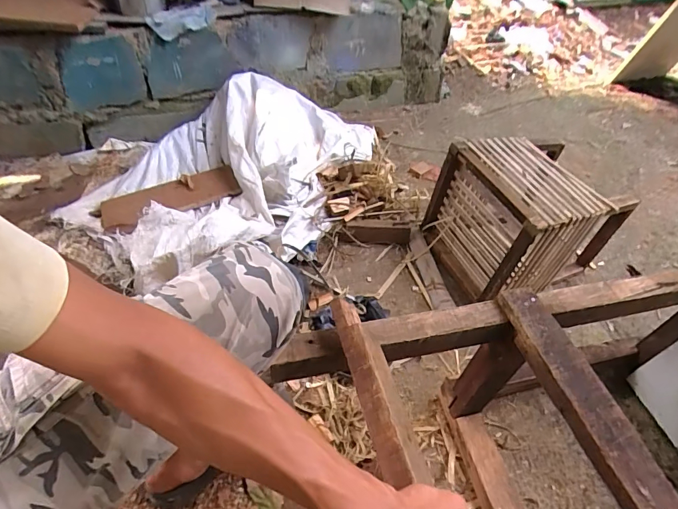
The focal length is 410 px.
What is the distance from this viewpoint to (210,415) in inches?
11.66

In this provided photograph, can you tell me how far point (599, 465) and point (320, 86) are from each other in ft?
5.019

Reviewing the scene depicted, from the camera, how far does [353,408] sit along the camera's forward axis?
82.0 centimetres

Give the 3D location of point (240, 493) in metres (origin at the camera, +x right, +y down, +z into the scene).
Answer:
(-0.173, 0.420, 0.714)

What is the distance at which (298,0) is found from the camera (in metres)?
1.254

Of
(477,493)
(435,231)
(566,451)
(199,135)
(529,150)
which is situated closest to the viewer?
(477,493)

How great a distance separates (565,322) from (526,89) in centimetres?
184.4

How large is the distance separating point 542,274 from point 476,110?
113.8 centimetres

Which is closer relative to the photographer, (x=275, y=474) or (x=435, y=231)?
(x=275, y=474)

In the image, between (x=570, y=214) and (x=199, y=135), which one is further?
(x=199, y=135)

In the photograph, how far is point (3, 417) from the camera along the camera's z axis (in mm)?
359

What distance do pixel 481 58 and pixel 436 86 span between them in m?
0.680

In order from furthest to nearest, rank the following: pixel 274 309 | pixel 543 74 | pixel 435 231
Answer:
pixel 543 74
pixel 435 231
pixel 274 309

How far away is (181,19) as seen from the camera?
3.955ft

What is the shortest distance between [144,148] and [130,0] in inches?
16.87

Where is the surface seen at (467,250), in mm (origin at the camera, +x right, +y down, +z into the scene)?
(339, -10, 1065)

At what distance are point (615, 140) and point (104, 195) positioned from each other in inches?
77.90

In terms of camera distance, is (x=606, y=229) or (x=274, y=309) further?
(x=606, y=229)

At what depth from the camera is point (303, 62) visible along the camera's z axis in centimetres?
152.6

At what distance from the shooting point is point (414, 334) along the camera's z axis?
1.810 feet

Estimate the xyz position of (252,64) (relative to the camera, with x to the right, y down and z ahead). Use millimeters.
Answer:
(-312, -682, 1457)

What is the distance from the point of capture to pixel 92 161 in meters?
1.320

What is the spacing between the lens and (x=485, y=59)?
7.676 ft
